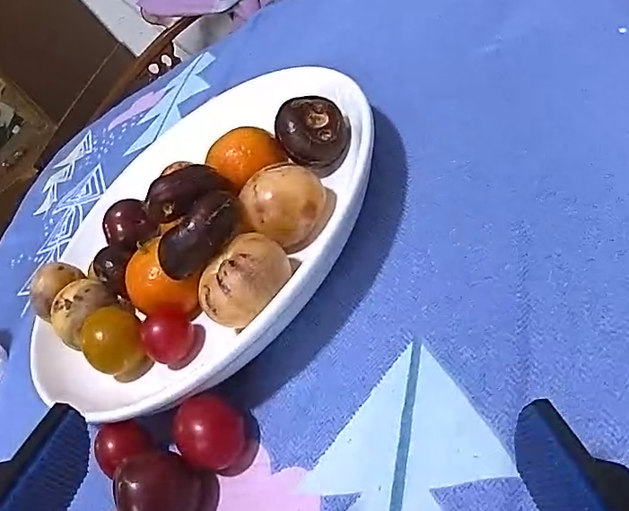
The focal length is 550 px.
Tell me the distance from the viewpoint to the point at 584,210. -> Approximately 204 mm
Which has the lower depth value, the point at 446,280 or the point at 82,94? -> The point at 446,280
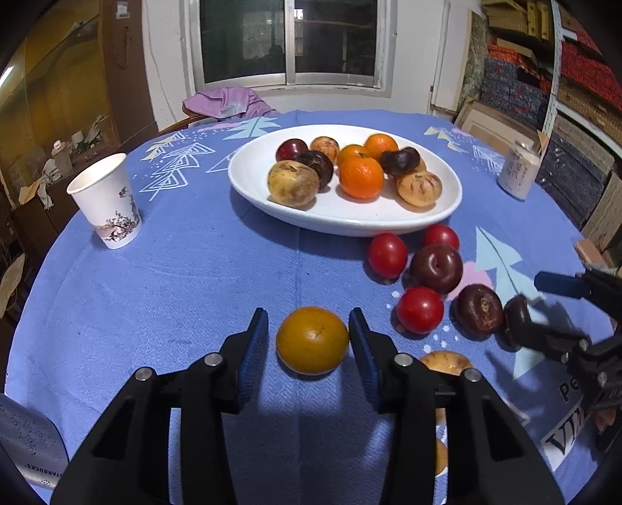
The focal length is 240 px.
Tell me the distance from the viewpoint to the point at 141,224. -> Approximately 219 mm
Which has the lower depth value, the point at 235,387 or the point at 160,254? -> The point at 235,387
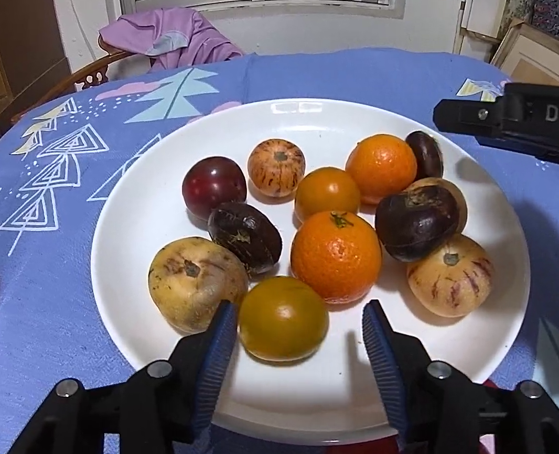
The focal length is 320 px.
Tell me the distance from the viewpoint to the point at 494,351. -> Approximately 108 mm
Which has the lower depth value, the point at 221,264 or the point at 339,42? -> The point at 221,264
